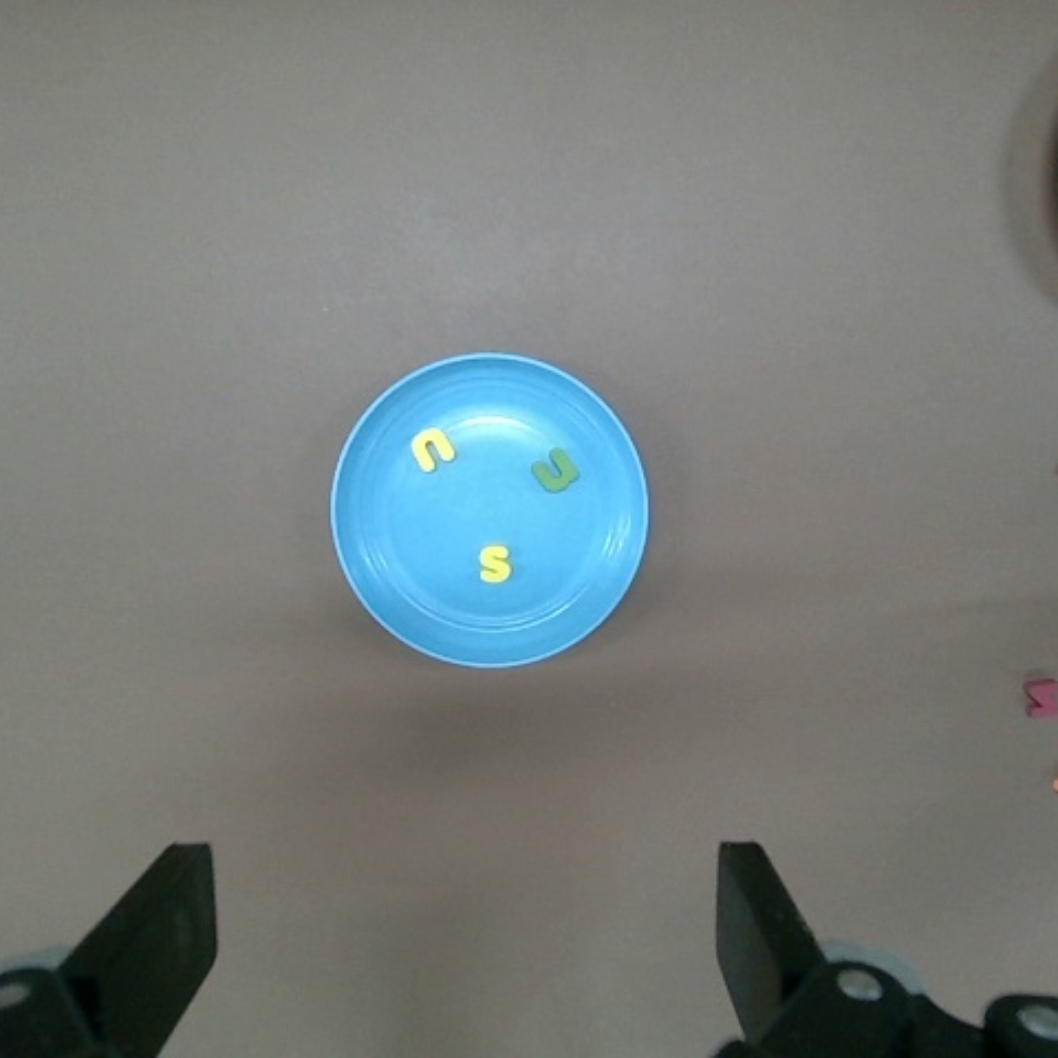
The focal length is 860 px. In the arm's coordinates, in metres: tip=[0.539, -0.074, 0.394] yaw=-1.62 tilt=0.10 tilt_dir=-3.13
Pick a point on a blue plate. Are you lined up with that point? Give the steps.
Blue plate: at (474, 616)
Where the gripper would land: (503, 524)
Gap right in the image ≈ -0.019 m
Gap up in the image ≈ -0.060 m
Image right, in the arm's axes = (cos(yaw), sin(yaw)) = (cos(-1.62), sin(-1.62)) = (-0.049, -0.999)
Image up, in the arm's axes = (-sin(yaw), cos(yaw)) = (0.999, -0.049)
Move = gap right * image right + gap up * image up = -0.019 * (-0.049, -0.999) + (-0.060) * (0.999, -0.049) = (-0.059, 0.022) m
Goal = tip + move = (0.539, -0.074) + (-0.059, 0.022) = (0.480, -0.052) m
Length of the move = sqrt((-0.059)^2 + 0.022^2) = 0.063 m
Lined up (within 0.02 m)? 0.063 >= 0.02, so no
